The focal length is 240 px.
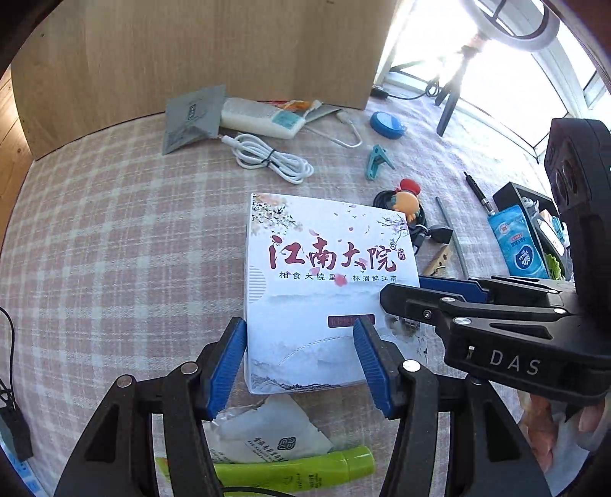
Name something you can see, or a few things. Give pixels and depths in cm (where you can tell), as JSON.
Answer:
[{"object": "white cable", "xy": [267, 157]}, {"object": "green tube", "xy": [298, 470]}, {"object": "white tissue box", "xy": [328, 291], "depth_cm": 13.1}]

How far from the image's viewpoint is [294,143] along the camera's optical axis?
230 millimetres

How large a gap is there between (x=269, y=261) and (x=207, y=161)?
0.143 meters

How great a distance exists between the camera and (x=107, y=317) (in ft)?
0.455

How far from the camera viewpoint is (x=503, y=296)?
11.7cm

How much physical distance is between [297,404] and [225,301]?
9.1cm

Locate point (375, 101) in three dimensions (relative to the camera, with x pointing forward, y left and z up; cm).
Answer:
(30.5, -11.7, 25.5)

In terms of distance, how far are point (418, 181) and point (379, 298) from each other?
0.184m

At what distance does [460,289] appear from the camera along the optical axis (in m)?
0.131

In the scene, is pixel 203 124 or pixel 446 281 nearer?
pixel 446 281

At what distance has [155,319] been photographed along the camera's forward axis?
14.8 centimetres

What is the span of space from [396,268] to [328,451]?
14.8cm

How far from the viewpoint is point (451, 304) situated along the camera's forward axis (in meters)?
0.092

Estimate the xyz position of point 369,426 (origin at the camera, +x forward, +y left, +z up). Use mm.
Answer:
(146, -52, -133)

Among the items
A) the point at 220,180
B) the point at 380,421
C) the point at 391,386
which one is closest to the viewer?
the point at 391,386

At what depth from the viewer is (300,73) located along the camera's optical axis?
0.731ft

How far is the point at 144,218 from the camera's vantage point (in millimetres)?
170

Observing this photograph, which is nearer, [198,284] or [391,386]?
[391,386]
